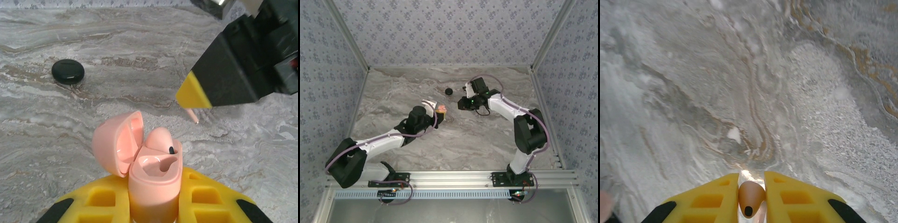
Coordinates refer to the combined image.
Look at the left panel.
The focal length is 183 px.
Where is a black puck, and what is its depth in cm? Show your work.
Location: (68, 71)
Endpoints: (51, 71), (84, 71)
Apparent size = 84 − 51 = 33 px
True size ≈ 4.9 cm
Depth = focal length × true size / apparent size = 183 × 4.9 / 33 = 27.2 cm
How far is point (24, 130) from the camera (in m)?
0.231
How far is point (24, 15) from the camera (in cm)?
37.0
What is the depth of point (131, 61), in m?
0.376
